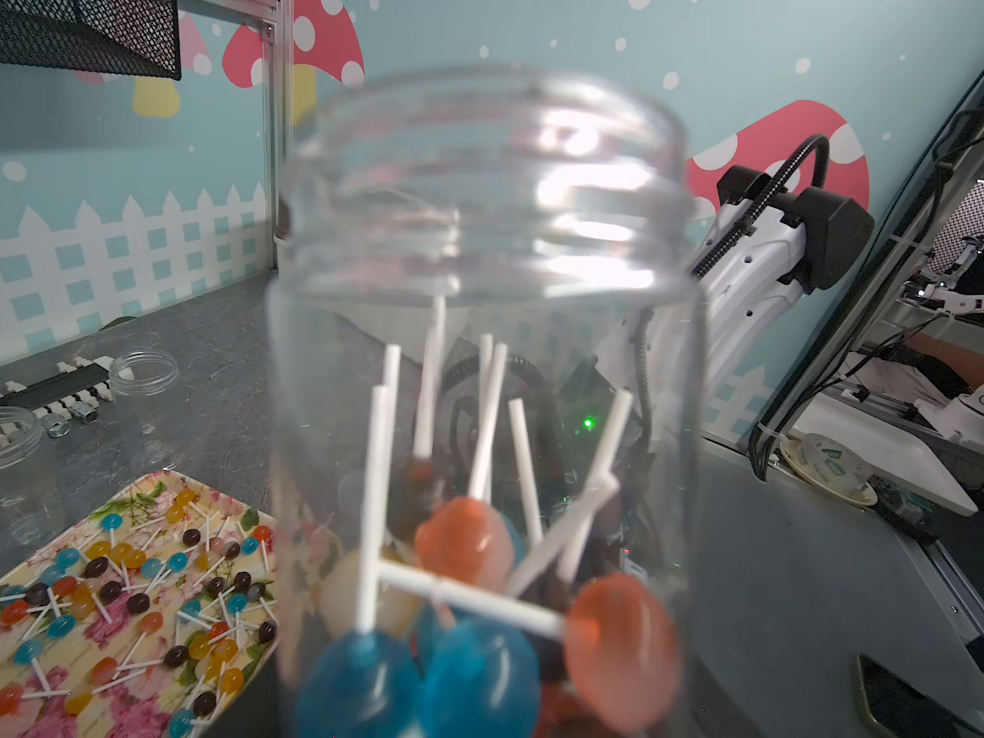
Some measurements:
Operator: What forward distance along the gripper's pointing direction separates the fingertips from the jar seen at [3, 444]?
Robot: 186 millimetres
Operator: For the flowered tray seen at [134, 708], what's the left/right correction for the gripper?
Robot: left: 237 millimetres
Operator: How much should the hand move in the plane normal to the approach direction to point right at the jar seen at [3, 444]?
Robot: left: 357 millimetres, then down: 106 millimetres
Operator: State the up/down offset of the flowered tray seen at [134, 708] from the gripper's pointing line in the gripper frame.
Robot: down: 242 millimetres
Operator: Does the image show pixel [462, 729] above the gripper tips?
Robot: no
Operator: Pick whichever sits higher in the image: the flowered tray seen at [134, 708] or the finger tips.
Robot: the finger tips
